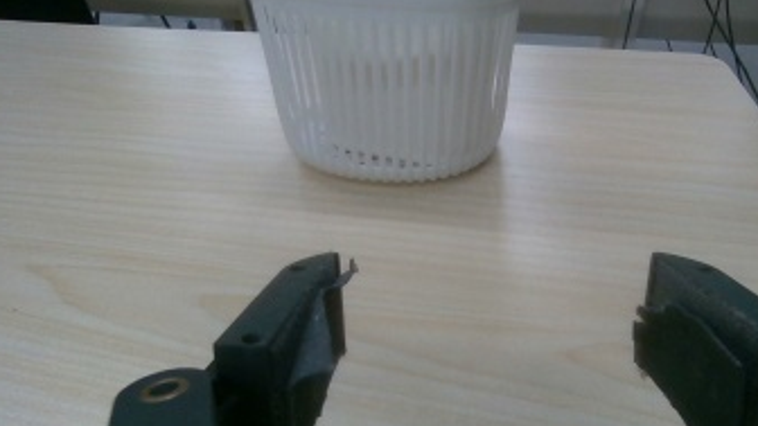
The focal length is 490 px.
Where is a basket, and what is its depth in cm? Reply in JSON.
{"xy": [386, 52], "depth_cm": 21.2}
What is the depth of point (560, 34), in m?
1.489
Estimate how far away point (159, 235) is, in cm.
23.8
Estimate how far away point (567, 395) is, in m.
0.167
